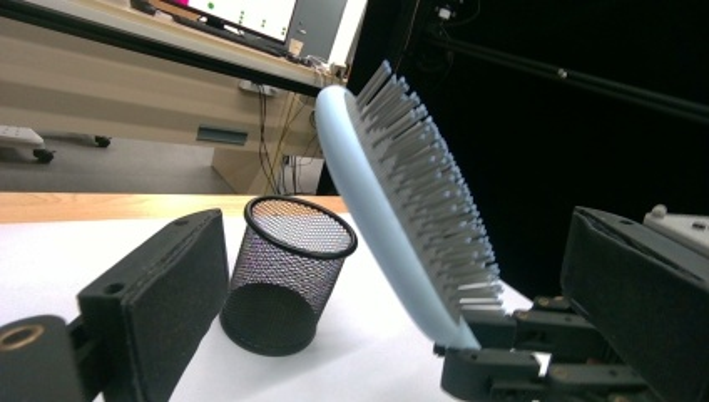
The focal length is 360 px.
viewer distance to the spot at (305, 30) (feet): 16
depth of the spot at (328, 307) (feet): 1
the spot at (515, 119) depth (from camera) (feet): 4
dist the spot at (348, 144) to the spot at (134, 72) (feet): 4
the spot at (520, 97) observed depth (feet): 4
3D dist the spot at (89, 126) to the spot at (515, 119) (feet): 5
